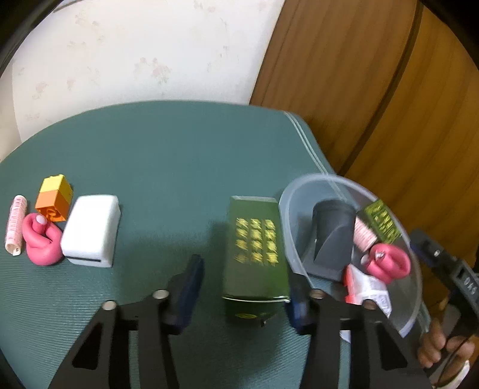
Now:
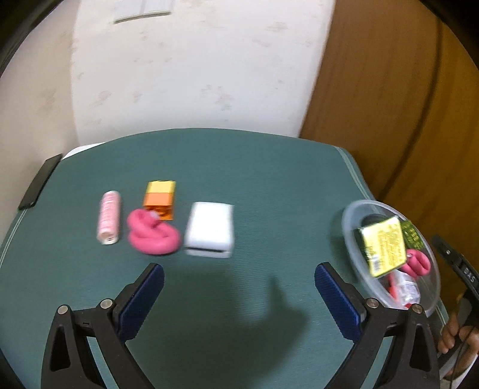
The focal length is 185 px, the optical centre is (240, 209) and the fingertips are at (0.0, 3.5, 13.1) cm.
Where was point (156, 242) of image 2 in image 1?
[42, 251]
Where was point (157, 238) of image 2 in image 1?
[44, 246]
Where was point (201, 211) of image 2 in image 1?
[79, 207]
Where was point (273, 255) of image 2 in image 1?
[168, 261]
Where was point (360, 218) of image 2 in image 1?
[310, 198]
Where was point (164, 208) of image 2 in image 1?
[53, 209]
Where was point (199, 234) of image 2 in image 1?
[69, 241]
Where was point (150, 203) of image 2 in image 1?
[39, 205]
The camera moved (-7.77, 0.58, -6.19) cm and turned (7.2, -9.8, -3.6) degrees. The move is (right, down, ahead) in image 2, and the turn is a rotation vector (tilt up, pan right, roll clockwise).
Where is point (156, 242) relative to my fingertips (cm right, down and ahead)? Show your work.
In image 1: (42, 251)
Lens distortion: too large to triangulate
Depth by eye ≈ 17.2 cm
Right of the camera ≈ -8.5 cm
Down from the camera ≈ 3.3 cm
Offset = (right, down, depth) − fingertips = (-8.5, 3.3, 17.2) − (0.0, 3.5, 13.1) = (-8.5, -0.2, 4.1) cm
If I closed now, would that point be between the fingertips? no
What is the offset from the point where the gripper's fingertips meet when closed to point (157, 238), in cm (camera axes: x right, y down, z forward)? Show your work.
In image 1: (44, 246)
Lens distortion: too large to triangulate
Depth by eye ≈ 17.7 cm
Right of the camera ≈ -8.6 cm
Down from the camera ≈ 3.0 cm
Offset = (right, down, depth) − fingertips = (-8.6, 3.0, 17.7) − (0.0, 3.5, 13.1) = (-8.6, -0.5, 4.6) cm
If I closed now, would that point be between the fingertips? no
